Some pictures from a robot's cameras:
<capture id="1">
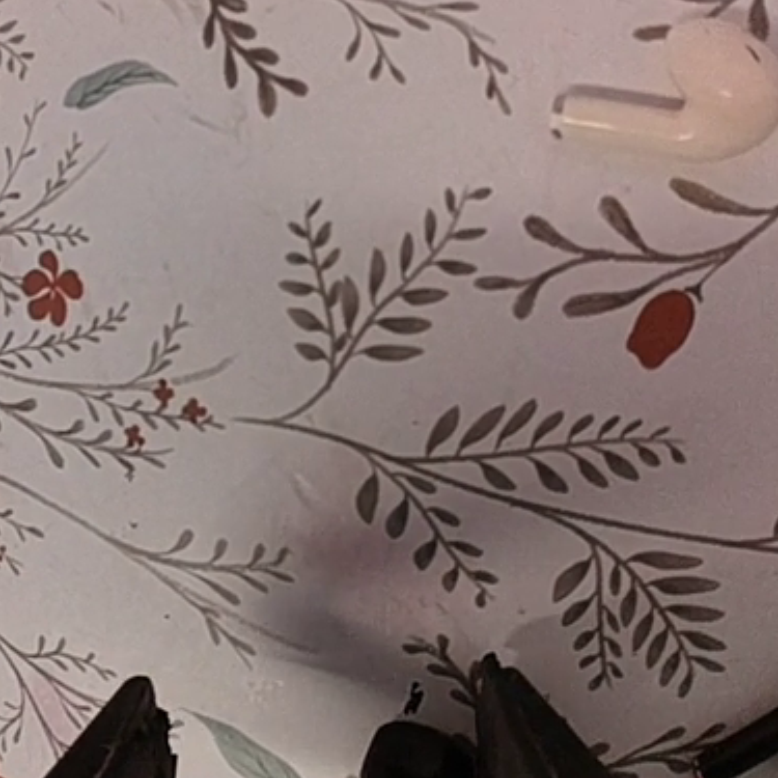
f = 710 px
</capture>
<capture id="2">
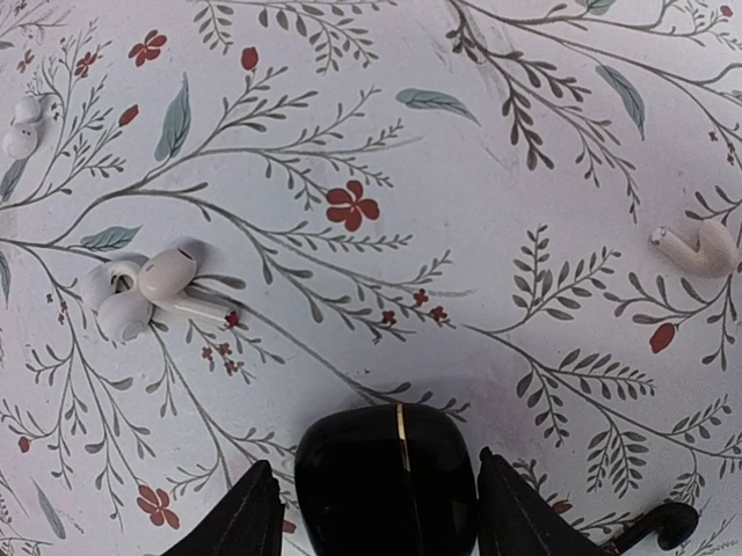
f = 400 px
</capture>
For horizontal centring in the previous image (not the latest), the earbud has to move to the left.
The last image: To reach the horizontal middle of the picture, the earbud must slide left.
